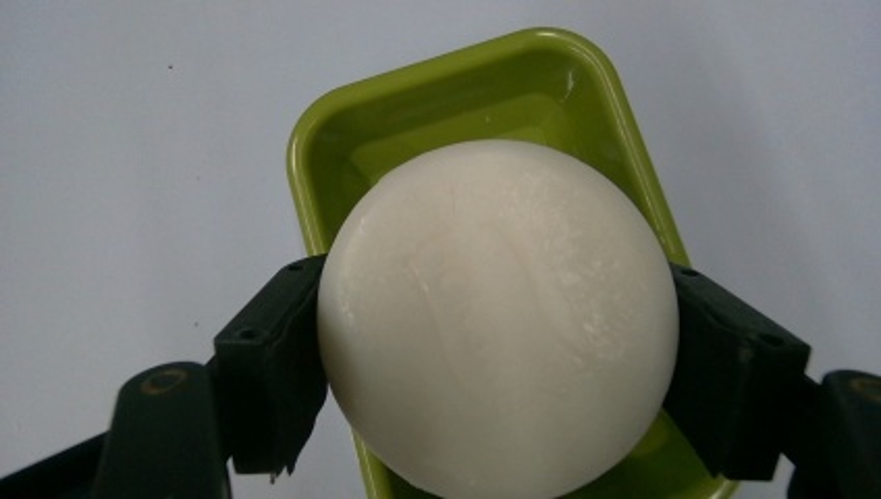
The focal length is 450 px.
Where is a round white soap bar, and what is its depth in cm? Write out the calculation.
Pixel: (499, 317)
Edges: (318, 320), (676, 320)
Apparent size = 676 - 318 = 358 px
Physical size ~ 6.0 cm
Depth = focal length * physical size / apparent size = 450 * 6.0 / 358 = 7.5 cm
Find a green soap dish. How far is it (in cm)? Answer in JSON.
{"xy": [524, 88], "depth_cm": 13.6}
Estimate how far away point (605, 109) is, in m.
0.121
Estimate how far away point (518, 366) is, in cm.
7.0
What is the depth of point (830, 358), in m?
0.137
